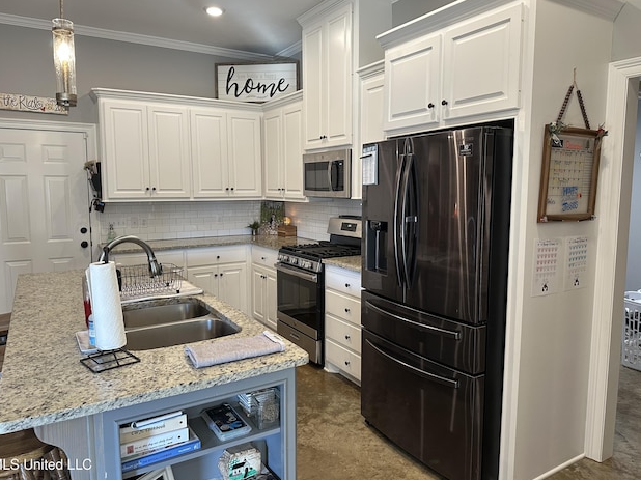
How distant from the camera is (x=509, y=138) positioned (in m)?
2.10

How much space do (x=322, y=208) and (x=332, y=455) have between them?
2657mm

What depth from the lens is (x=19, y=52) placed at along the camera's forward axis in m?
4.16

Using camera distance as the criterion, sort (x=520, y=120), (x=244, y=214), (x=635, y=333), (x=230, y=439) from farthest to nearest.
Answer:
(x=244, y=214)
(x=635, y=333)
(x=520, y=120)
(x=230, y=439)

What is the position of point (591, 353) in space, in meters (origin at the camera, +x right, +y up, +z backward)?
(1.45, -0.60, -2.48)

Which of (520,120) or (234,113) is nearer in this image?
(520,120)

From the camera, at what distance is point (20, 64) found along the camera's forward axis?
13.7ft

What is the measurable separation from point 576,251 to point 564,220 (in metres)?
0.23

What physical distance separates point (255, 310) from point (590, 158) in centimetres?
346

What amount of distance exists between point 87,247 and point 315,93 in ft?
8.78

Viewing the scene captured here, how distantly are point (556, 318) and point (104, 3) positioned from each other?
404cm

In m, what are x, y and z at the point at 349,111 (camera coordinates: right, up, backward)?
(0.22, 1.00, -3.62)

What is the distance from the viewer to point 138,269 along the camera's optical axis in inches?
127

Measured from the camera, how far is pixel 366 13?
3.52m

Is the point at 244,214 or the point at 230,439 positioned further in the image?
the point at 244,214

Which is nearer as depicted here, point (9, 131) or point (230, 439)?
point (230, 439)

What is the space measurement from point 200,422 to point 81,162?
3711 mm

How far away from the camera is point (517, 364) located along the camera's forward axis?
2170 millimetres

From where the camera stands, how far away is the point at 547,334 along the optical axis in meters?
2.26

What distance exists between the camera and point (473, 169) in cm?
209

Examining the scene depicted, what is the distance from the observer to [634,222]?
4825 mm

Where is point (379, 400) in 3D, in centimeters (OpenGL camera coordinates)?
(35, -95, -277)

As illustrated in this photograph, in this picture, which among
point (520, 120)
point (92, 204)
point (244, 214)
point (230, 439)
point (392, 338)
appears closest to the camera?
point (230, 439)
